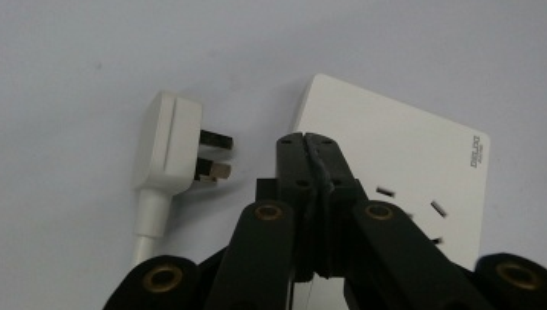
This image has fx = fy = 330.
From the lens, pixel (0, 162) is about 14.2 cm away.
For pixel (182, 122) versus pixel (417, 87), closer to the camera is pixel (182, 122).
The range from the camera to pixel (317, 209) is 8.2 cm.
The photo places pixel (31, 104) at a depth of 15.0 cm.
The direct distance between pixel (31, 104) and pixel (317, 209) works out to 14.2 cm.
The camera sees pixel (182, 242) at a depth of 14.1 cm.
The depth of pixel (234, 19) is 17.6 cm.
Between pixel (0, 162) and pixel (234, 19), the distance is 12.5 cm.
